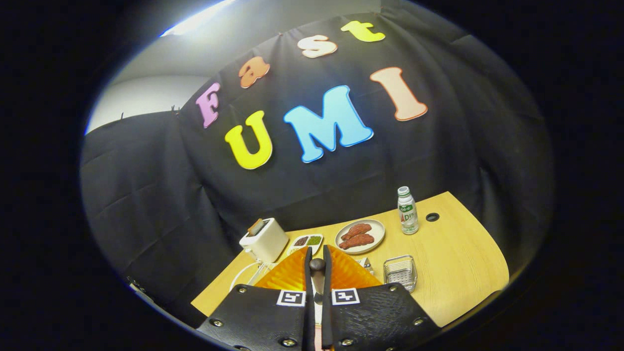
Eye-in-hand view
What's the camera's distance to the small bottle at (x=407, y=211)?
It's about 42.0 cm away.

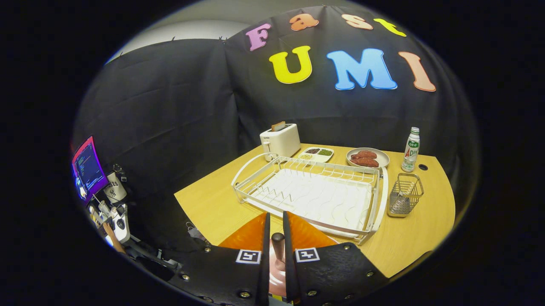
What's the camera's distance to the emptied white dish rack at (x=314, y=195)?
It's about 39.4 cm away.

